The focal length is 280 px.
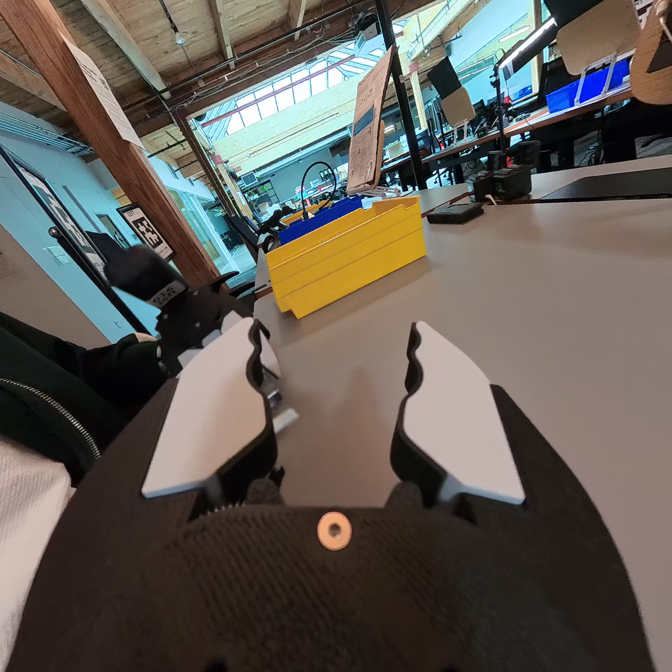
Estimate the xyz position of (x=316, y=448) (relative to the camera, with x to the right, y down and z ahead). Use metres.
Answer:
(-0.017, 0.096, 0.241)

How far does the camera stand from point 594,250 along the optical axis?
321mm

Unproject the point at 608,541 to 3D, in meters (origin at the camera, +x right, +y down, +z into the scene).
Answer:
(0.052, 0.039, 0.054)

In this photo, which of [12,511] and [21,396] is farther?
[21,396]

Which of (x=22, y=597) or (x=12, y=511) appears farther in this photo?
(x=12, y=511)

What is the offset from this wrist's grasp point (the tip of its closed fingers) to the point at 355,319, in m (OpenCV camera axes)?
(0.030, -0.017, 0.271)

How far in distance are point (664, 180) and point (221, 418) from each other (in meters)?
0.629

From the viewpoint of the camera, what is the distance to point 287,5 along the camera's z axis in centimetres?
435.4

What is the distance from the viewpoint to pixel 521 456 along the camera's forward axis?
0.224ft

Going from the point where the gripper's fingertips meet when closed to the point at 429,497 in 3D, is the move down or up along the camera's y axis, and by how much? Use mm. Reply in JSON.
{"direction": "down", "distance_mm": 47}

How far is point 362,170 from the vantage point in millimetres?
1213

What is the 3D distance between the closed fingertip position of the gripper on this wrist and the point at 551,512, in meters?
0.107

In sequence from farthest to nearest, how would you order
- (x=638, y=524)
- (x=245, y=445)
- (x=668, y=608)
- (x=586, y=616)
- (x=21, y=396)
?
(x=21, y=396) → (x=638, y=524) → (x=668, y=608) → (x=245, y=445) → (x=586, y=616)

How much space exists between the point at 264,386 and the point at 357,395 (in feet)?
0.345

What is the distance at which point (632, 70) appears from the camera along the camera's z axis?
0.263m

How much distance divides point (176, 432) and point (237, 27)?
647.2cm

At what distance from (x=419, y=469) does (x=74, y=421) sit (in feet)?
1.049

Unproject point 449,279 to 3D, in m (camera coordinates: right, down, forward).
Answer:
(0.163, -0.080, 0.403)

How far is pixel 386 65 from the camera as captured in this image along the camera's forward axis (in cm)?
103.8

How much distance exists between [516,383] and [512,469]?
178 millimetres

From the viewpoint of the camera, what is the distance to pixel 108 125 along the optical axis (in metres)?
1.410

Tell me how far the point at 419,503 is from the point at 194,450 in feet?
0.172

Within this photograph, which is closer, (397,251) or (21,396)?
(21,396)

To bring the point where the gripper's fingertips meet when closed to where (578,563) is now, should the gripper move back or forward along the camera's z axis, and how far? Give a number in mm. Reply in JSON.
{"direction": "back", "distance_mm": 95}

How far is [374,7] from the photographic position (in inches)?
186.93

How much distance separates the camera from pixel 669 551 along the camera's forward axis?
0.117m

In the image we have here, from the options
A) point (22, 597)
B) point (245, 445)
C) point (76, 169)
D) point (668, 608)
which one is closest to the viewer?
point (245, 445)
